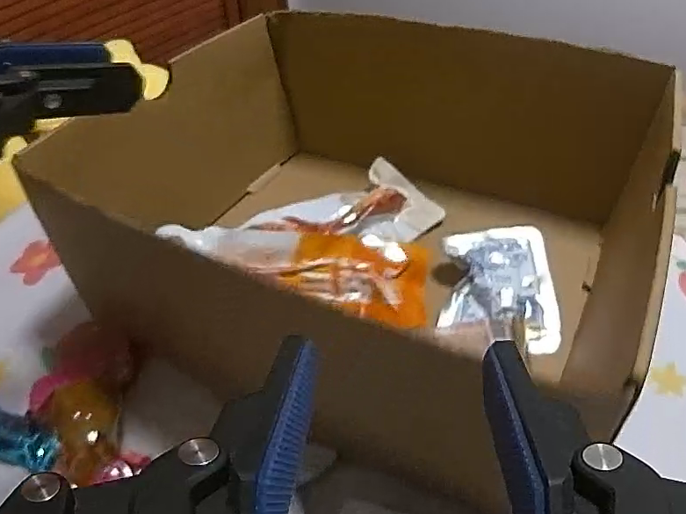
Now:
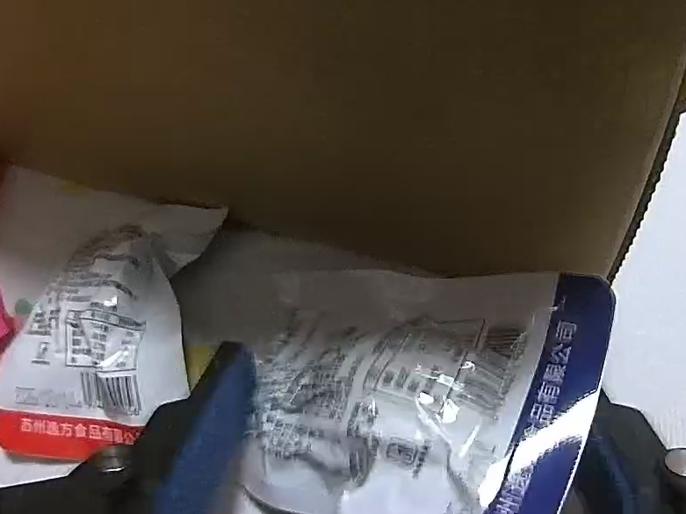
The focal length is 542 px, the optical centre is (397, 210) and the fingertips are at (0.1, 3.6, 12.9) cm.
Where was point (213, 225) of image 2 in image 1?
[326, 460]
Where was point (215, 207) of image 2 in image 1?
[327, 447]
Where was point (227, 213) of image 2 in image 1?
[337, 455]
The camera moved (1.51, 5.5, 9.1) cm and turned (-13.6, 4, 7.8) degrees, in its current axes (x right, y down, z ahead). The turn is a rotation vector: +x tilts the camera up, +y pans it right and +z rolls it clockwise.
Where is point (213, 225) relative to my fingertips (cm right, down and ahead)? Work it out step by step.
Match in image 1: (326, 460)
Lens distortion: noticeable, but triangulation still works here
With the camera's turn undone = (326, 460) rotated by (13.6, -4, -7.8) degrees = (318, 328)
Parallax in x = 318 - 213 = 105 px
Pixels from centre = 318 - 397 = -79 px
Depth = (focal length * move right - pixels from centre * move ahead) / parallax = (542 * 1.51 - (-79) * 9.1) / 105 = (818.42 - (-718.9)) / 105 = 1537.32 / 105 = 14.6 cm
Right of the camera ≈ -5.2 cm
Down from the camera ≈ 0.4 cm
Offset = (right, down, depth) - fingertips = (-5.2, 0.4, 14.6) - (0.1, 3.6, 12.9) = (-5.3, -3.2, 1.7) cm
Between the fingers? no
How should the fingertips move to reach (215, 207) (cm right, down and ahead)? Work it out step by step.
Match in image 1: (327, 447)
Lens distortion: too large to triangulate
Estimated depth ≈ 15.2 cm
Right of the camera ≈ -5.3 cm
Down from the camera ≈ -0.1 cm
Offset = (right, down, depth) - fingertips = (-5.3, -0.1, 15.2) - (0.1, 3.6, 12.9) = (-5.4, -3.7, 2.3) cm
Between the fingers? no
